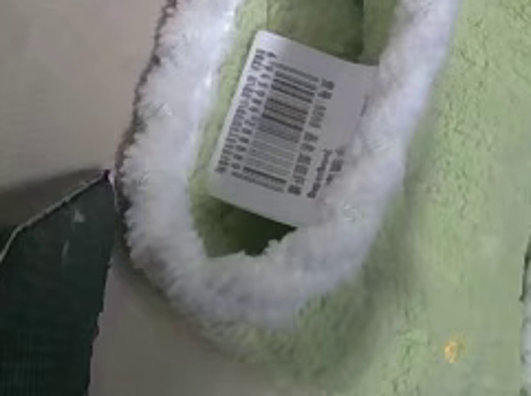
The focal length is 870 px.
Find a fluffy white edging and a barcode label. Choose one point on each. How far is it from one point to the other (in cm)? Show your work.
Fluffy white edging: at (241, 287), depth ≈ 10.1 cm
Barcode label: at (298, 100), depth ≈ 11.8 cm
Offset across the image ≈ 2.3 cm
Depth offset = 11.8 − 10.1 = 1.7 cm
Total distance = √(offset across the image² + depth offset²) = √(2.3² + 1.7²) = 2.9 cm
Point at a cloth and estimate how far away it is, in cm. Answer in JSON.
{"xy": [470, 293], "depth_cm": 15.7}
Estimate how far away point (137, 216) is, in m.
0.099
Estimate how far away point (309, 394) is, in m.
0.126
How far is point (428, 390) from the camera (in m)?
0.148
